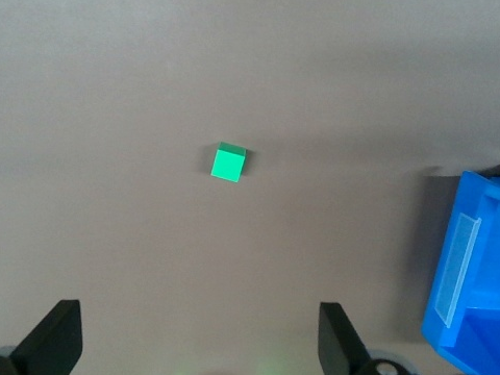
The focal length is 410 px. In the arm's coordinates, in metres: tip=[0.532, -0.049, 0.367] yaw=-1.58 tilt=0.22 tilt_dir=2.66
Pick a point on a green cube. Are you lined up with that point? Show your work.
Green cube: pixel (228, 163)
Where the gripper would land: (247, 142)
Offset right in the picture ≈ -0.021 m
Offset up in the picture ≈ -0.019 m
Picture right, in the arm's axes = (cos(yaw), sin(yaw)) = (cos(-1.58), sin(-1.58)) = (-0.009, -1.000)
Picture up, in the arm's axes = (-sin(yaw), cos(yaw)) = (1.000, -0.009)
Move = offset right × picture right + offset up × picture up = -0.021 × (-0.009, -1.000) + (-0.019) × (1.000, -0.009) = (-0.019, 0.021) m
Goal = tip + move = (0.532, -0.049) + (-0.019, 0.021) = (0.513, -0.028) m
Distance to move = √((-0.019)² + 0.021²) = 0.028 m
Lined up (within 0.02 m)? 0.028 ≥ 0.02, so no
